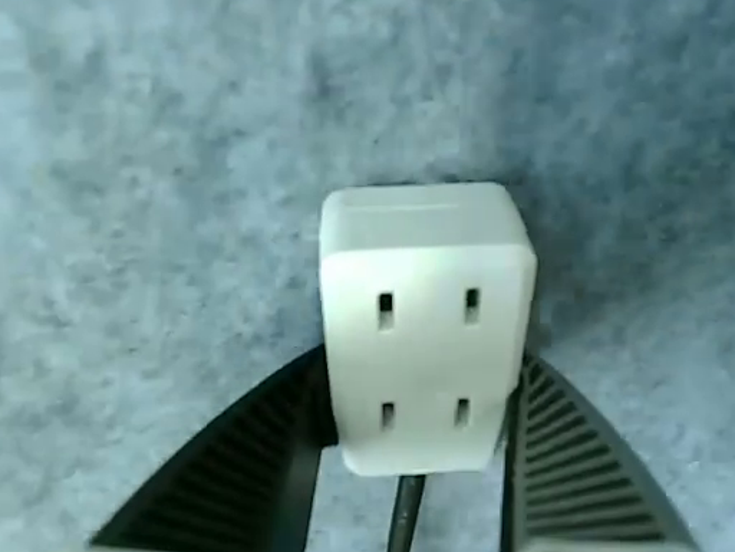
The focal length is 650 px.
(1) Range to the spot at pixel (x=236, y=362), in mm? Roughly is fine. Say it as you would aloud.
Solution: one hundred five millimetres
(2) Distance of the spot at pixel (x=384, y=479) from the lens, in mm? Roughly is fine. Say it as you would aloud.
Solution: one hundred thirty-four millimetres
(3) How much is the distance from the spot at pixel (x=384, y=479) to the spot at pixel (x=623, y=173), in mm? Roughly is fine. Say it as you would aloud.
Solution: seventy-six millimetres
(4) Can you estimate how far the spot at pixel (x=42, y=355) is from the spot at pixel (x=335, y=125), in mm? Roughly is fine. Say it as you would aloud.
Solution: fifty-five millimetres
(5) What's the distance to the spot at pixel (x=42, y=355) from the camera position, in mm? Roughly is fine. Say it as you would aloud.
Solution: ninety-seven millimetres
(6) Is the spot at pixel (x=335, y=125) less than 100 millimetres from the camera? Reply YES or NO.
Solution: YES
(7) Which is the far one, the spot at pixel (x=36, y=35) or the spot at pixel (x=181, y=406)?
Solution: the spot at pixel (x=181, y=406)
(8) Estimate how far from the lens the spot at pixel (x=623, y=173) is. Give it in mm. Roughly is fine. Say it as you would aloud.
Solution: ninety-nine millimetres
